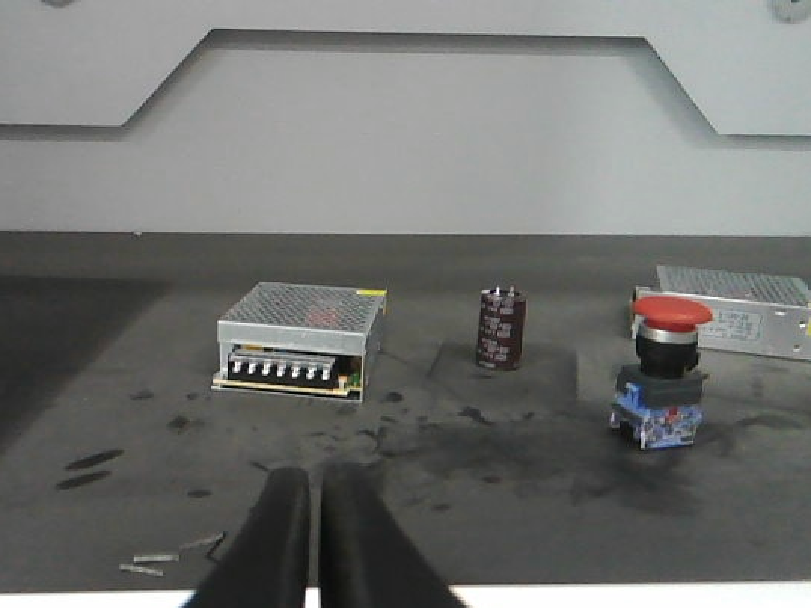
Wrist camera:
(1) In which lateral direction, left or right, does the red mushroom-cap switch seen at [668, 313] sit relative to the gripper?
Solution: Right.
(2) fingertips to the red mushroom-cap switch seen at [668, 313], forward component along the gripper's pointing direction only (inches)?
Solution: Roughly 10.3 inches ahead of the tips.
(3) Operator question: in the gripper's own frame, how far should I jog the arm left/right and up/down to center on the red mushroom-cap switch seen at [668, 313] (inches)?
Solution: Move 7.4 inches to the right and 2.5 inches down.
